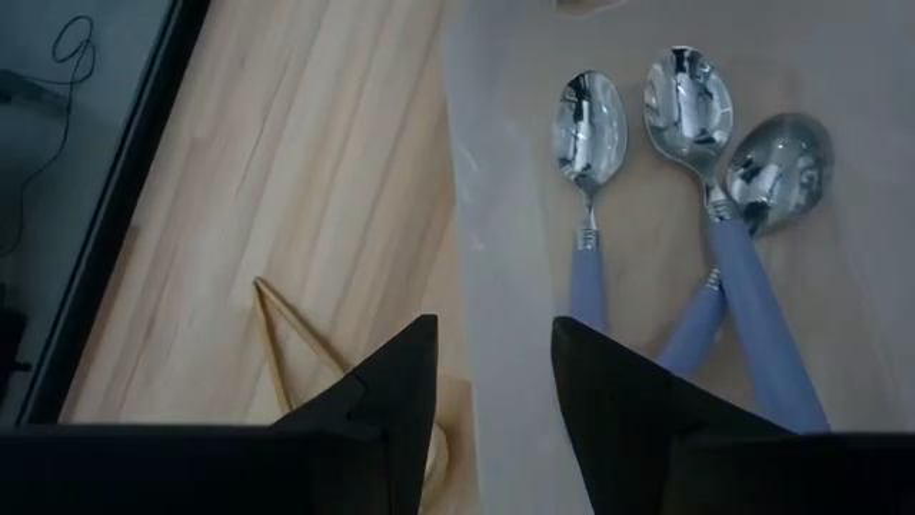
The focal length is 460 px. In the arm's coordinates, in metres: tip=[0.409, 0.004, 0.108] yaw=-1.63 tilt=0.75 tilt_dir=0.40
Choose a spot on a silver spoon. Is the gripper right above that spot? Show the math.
Silver spoon: pixel (589, 123)
Where the gripper would land: (576, 372)
Error right in the image ≈ 0.017 m
Error up in the image ≈ 0.106 m
Image right, in the arm's axes = (cos(yaw), sin(yaw)) = (cos(-1.63), sin(-1.63)) = (-0.059, -0.998)
Image up, in the arm's axes = (-sin(yaw), cos(yaw)) = (0.998, -0.059)
Move = error right × image right + error up × image up = 0.017 × (-0.059, -0.998) + 0.106 × (0.998, -0.059) = (0.105, -0.023) m
Goal = tip + move = (0.409, 0.004) + (0.105, -0.023) = (0.514, -0.019) m
Length of the move = √(0.105² + (-0.023)²) = 0.107 m
Lined up (within 0.02 m)? 0.107 ≥ 0.02, so no
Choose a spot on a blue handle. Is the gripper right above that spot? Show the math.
Blue handle: pixel (787, 394)
Where the gripper would land: (576, 372)
Error right in the image ≈ 0.071 m
Error up in the image ≈ -0.011 m
Image right, in the arm's axes = (cos(yaw), sin(yaw)) = (cos(-1.63), sin(-1.63)) = (-0.059, -0.998)
Image up, in the arm's axes = (-sin(yaw), cos(yaw)) = (0.998, -0.059)
Move = error right × image right + error up × image up = 0.071 × (-0.059, -0.998) + (-0.011) × (0.998, -0.059) = (-0.015, -0.070) m
Goal = tip + move = (0.409, 0.004) + (-0.015, -0.070) = (0.394, -0.066) m
Length of the move = √((-0.015)² + (-0.070)²) = 0.072 m
Lined up (within 0.02 m)? 0.072 ≥ 0.02, so no
